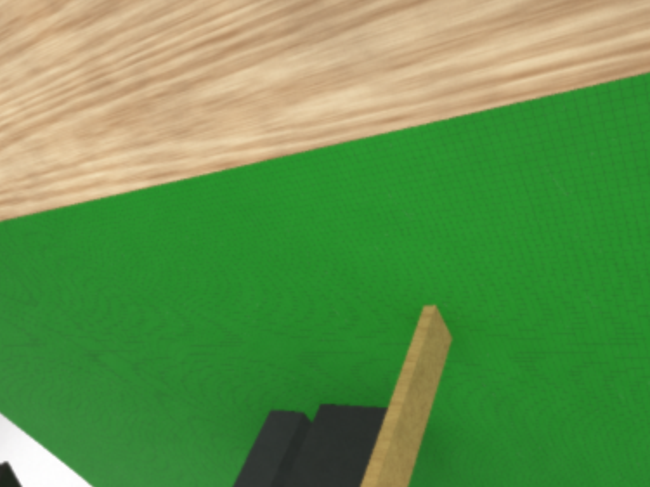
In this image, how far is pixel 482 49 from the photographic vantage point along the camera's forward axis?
316 millimetres

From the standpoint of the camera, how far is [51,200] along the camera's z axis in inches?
22.18

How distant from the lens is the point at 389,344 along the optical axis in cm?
203.9

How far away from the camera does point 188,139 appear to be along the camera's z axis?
1.448 ft

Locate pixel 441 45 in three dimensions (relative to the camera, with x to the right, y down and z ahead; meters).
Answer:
(0.061, -0.103, 0.323)

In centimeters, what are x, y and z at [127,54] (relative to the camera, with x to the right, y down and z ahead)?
(-13.2, -12.5, 40.7)

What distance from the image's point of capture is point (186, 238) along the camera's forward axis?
204.9cm

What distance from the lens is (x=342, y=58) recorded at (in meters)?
0.350

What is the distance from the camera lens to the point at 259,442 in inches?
101.95

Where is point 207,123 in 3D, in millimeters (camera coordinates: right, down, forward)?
(-82, -83, 424)

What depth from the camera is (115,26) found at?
1.295ft

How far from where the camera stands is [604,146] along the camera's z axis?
1277 millimetres
